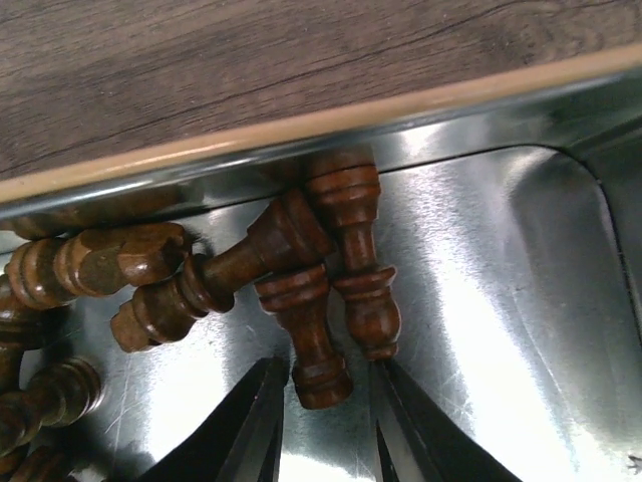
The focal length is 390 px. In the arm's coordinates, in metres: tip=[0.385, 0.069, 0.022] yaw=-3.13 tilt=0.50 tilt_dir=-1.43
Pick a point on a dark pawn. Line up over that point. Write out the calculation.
Dark pawn: pixel (295, 296)
Where the gripper would land: (325, 382)
Offset right in the image ≈ -0.007 m
Offset up in the image ≈ 0.022 m
Image right, in the arm's axes = (cos(yaw), sin(yaw)) = (cos(-3.13), sin(-3.13)) = (-1.000, -0.012)
Image up, in the arm's axes = (-sin(yaw), cos(yaw)) = (0.012, -1.000)
Move = offset right × image right + offset up × image up = -0.007 × (-1.000, -0.012) + 0.022 × (0.012, -1.000) = (0.007, -0.022) m
Target = tip + move = (0.385, 0.069) + (0.007, -0.022) = (0.392, 0.047) m
Length of the move = √(0.007² + (-0.022)²) = 0.023 m
Lined up to begin with (within 0.02 m)? 0.023 ≥ 0.02, so no
